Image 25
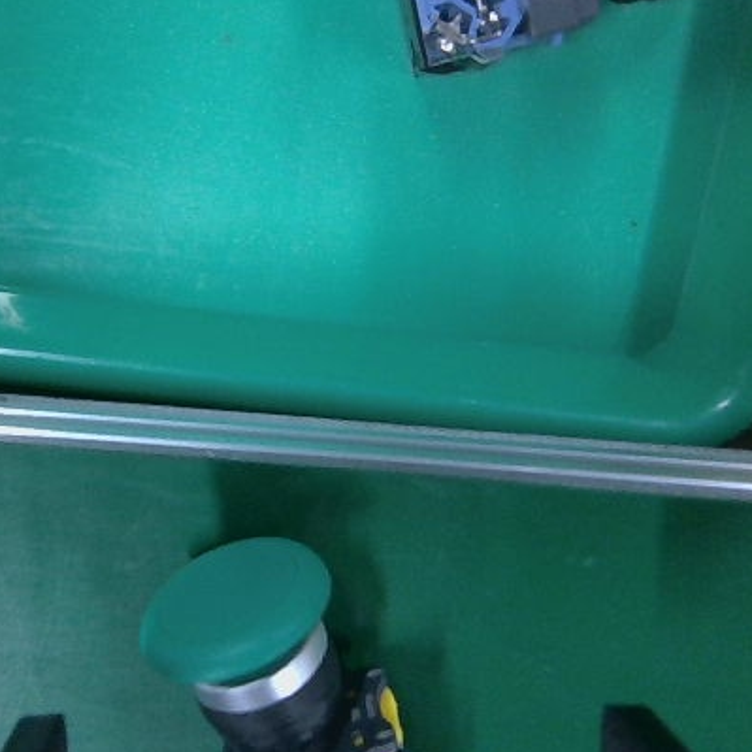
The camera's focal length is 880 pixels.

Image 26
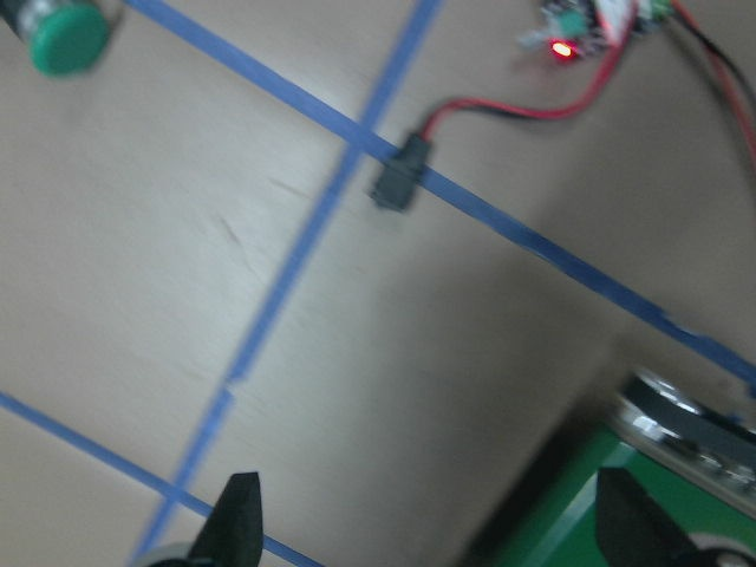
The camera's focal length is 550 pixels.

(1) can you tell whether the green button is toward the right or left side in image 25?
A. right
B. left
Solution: B
